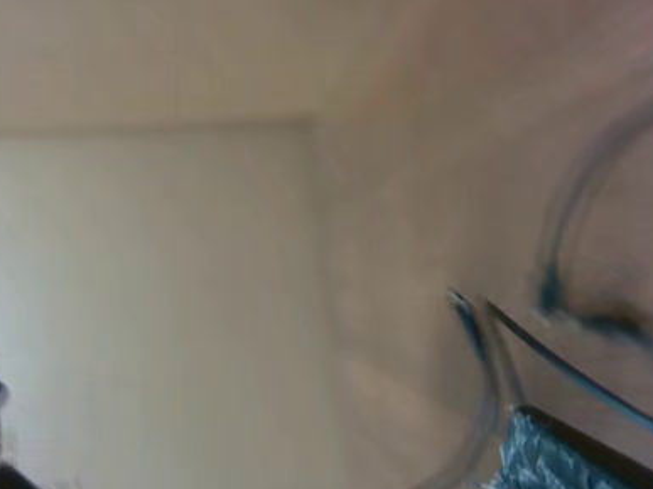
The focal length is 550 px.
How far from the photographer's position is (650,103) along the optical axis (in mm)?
256

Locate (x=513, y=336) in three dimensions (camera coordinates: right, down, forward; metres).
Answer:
(0.120, 0.060, 0.381)

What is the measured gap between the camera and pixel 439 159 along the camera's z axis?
0.452m

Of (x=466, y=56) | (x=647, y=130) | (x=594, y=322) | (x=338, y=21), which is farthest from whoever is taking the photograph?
(x=338, y=21)

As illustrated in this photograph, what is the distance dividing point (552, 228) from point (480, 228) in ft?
0.255

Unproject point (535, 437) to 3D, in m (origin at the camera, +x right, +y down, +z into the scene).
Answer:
(0.032, 0.030, 0.092)

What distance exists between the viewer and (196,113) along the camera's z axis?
0.799 m

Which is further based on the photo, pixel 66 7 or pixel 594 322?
pixel 66 7

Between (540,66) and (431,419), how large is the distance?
1.103 feet

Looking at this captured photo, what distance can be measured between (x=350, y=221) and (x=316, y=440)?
419mm

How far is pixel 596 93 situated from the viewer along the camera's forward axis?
28.5cm

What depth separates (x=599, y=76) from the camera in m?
0.281

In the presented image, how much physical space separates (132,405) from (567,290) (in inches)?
28.92

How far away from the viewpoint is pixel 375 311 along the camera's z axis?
65.9 centimetres

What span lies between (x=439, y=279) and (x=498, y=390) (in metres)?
0.105

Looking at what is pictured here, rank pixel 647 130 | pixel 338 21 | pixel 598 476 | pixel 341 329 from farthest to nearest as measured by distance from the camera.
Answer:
pixel 341 329, pixel 338 21, pixel 647 130, pixel 598 476

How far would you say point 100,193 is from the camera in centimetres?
84.1

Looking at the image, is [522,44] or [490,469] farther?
[490,469]

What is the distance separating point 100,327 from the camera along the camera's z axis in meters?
0.844

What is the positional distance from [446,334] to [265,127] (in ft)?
1.798

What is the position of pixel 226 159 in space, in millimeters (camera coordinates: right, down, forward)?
(-167, -142, 895)

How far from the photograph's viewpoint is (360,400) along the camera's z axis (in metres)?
0.774

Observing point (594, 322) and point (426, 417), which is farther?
point (426, 417)
